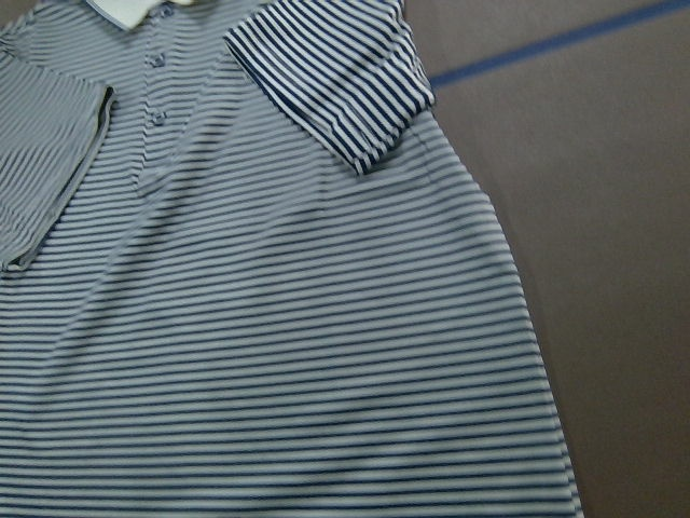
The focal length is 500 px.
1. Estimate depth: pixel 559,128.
Depth: 29.0 cm.
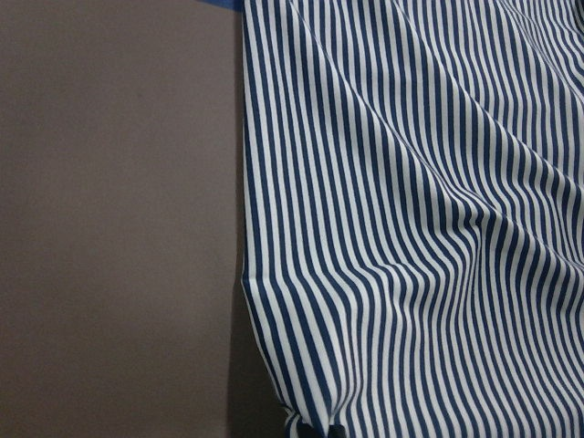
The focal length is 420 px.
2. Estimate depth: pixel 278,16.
Depth: 23.4 cm.
